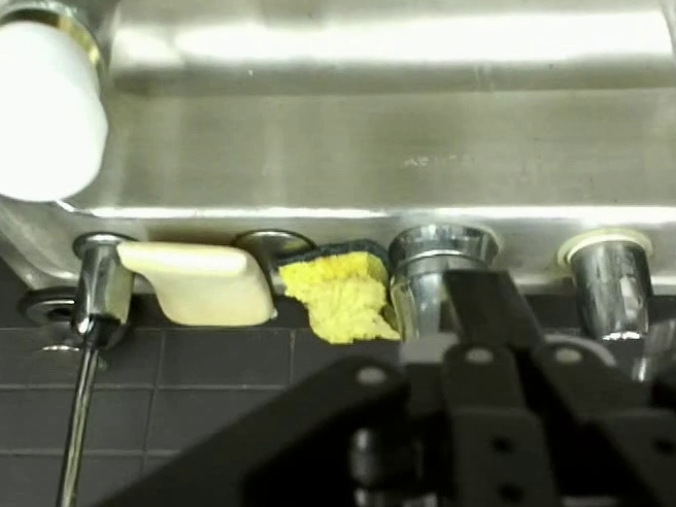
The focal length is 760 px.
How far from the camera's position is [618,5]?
1.451 feet

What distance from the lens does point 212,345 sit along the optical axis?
0.56 m

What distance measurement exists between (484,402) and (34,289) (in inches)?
18.53

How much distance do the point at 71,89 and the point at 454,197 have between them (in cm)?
24.1

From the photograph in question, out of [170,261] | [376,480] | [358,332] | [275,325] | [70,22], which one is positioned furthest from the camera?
[275,325]

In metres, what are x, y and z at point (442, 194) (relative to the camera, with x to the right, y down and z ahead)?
(0.060, -0.034, 0.430)

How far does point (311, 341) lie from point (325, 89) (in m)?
0.19

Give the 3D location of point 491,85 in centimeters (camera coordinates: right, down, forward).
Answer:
(9.5, -10.5, 46.6)

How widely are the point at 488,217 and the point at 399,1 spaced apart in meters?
0.14

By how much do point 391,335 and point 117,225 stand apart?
0.19m

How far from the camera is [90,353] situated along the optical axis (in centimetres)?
44.1

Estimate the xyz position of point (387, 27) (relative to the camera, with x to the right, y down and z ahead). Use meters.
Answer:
(0.031, -0.139, 0.462)

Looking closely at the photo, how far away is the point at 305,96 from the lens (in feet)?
1.56

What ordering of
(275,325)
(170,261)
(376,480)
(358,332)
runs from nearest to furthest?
(376,480) < (170,261) < (358,332) < (275,325)

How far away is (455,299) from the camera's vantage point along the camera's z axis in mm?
153

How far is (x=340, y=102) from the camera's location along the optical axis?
46.9 cm

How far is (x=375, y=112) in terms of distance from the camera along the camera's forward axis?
46.2 centimetres

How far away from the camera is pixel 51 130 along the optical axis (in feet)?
0.81

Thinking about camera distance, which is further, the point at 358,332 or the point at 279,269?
the point at 358,332

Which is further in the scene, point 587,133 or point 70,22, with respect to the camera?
point 587,133

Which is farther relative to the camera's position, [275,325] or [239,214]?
[275,325]

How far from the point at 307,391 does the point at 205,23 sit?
1.290 ft

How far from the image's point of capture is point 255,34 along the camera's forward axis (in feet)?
1.54
